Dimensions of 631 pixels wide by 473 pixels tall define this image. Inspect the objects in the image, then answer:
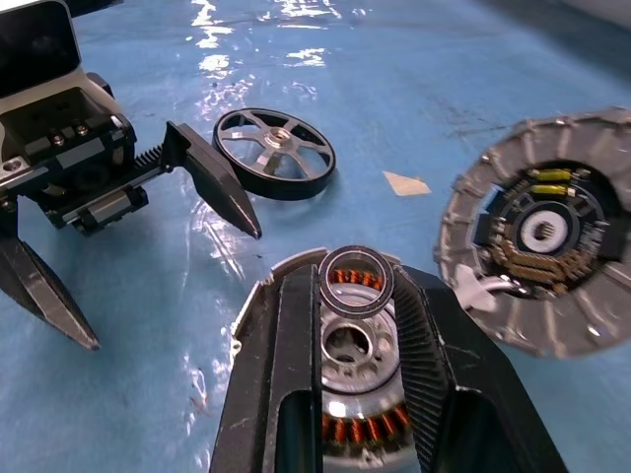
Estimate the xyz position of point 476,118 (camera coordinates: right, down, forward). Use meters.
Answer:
(0.144, -0.107, 0.331)

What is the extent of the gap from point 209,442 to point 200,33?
0.435m

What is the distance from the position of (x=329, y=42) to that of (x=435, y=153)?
0.226 m

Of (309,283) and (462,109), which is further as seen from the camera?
(462,109)

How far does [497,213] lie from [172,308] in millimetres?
161

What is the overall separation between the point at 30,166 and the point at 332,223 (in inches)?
6.15

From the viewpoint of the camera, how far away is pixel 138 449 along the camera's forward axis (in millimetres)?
156

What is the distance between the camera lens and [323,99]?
1.139ft

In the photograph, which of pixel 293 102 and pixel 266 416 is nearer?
pixel 266 416

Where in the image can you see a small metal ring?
(355, 281)

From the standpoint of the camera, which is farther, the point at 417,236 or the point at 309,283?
the point at 417,236

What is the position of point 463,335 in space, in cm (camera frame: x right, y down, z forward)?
(2.8, 1.7, 7.0)

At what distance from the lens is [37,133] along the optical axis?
6.22 inches

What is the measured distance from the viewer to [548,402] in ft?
0.561

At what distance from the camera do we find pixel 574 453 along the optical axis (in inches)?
6.21

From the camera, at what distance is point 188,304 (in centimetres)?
20.1

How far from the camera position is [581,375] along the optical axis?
0.179 meters

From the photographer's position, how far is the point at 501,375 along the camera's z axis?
0.062 metres
